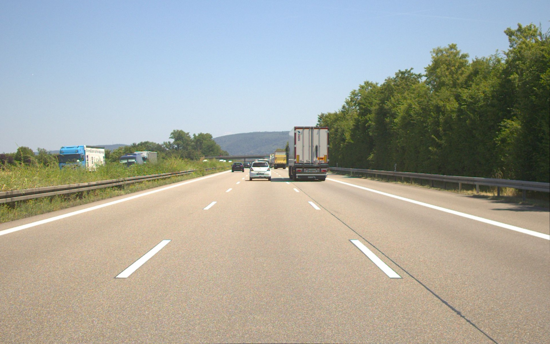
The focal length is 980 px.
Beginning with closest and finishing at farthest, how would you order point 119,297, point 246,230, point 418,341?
1. point 418,341
2. point 119,297
3. point 246,230

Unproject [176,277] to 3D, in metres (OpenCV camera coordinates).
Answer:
(-1.27, 1.42, 12.94)

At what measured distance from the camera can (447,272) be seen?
13.5 meters

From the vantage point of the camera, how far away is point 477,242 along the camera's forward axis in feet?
60.4

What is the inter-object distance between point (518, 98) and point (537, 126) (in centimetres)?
928

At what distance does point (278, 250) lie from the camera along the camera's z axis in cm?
1673

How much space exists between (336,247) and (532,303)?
6896 millimetres

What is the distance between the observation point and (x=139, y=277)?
42.4 ft

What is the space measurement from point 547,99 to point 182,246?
79.6 feet

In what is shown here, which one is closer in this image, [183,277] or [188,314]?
[188,314]

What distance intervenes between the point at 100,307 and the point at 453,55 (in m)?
61.8

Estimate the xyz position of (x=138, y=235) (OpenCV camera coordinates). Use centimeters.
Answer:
(-275, 135, 2000)

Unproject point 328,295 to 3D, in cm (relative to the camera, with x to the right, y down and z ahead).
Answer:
(63, 143, 1108)

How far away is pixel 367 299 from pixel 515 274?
3.44 metres

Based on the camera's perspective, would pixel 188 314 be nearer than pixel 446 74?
Yes

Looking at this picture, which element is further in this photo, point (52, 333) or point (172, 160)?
point (172, 160)

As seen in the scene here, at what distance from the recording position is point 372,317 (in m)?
9.62

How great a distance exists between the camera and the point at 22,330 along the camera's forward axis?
8.75 meters

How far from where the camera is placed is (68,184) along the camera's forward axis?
33314mm

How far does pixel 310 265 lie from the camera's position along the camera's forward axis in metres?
14.4

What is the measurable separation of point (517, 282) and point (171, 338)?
5651mm

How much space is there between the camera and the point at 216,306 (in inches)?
409

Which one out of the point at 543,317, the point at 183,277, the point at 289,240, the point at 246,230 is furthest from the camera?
the point at 246,230
